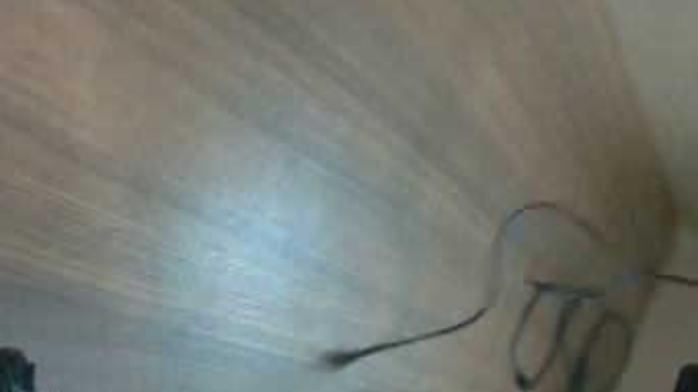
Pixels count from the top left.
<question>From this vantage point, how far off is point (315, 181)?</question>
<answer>37.4 centimeters</answer>
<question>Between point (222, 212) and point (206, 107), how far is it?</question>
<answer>5.5 centimeters</answer>
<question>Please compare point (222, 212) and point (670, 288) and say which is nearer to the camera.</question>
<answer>point (222, 212)</answer>
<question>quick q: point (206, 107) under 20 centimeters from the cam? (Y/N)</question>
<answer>N</answer>
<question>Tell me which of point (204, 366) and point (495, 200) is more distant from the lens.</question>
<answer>point (495, 200)</answer>
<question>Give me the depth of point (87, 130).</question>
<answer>26.3 centimeters</answer>
